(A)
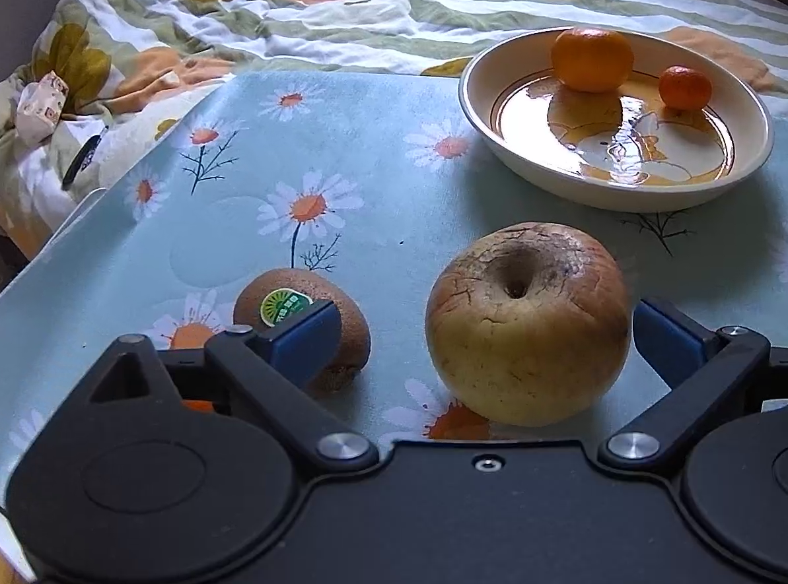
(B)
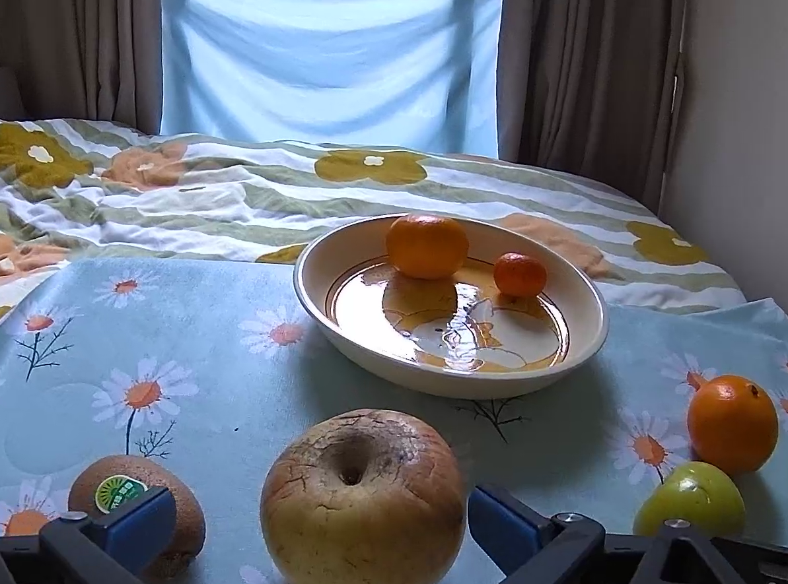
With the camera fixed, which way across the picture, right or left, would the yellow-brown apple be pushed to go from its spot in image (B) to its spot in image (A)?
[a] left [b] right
b
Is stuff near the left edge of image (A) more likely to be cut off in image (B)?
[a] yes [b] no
a
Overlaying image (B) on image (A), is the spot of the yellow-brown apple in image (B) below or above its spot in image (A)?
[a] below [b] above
a
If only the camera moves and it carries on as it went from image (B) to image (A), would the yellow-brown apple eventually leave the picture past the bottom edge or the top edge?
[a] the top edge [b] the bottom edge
a
